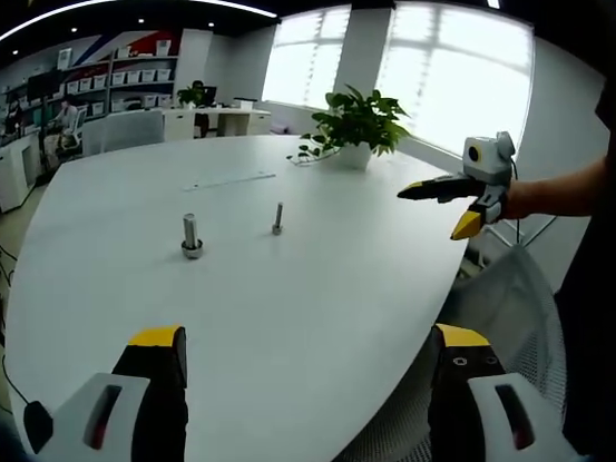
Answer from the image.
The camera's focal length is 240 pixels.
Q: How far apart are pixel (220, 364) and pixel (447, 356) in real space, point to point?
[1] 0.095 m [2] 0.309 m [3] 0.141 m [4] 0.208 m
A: 4
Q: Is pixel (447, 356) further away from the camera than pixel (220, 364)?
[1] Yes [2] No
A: 2
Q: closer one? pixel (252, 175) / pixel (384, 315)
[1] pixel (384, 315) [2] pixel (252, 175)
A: 1
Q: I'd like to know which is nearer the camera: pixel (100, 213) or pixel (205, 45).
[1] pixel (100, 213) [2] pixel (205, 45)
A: 1
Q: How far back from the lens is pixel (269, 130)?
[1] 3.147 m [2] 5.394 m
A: 1
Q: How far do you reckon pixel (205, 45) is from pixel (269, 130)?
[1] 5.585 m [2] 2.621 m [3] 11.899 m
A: 2
